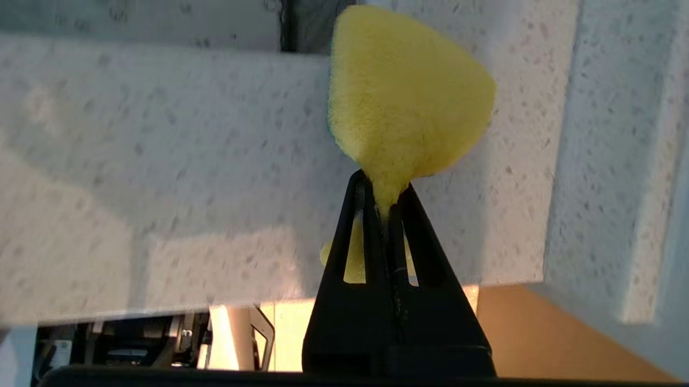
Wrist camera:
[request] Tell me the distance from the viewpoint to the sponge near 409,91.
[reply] Approx. 119 mm.
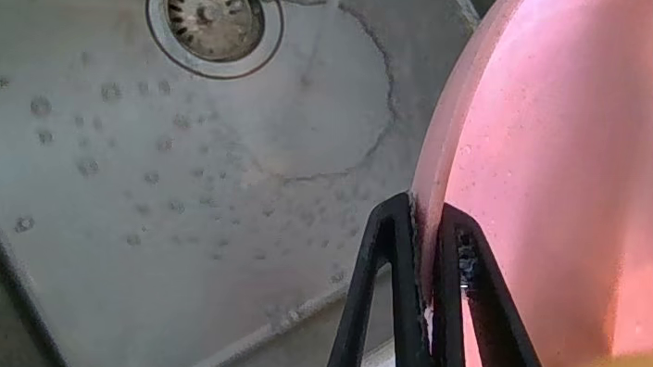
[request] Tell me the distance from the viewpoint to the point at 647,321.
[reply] Approx. 198 mm.
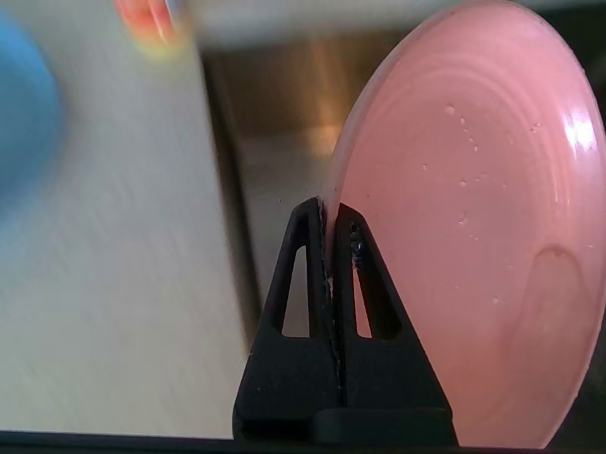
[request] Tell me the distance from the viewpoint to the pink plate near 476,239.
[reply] Approx. 194 mm.
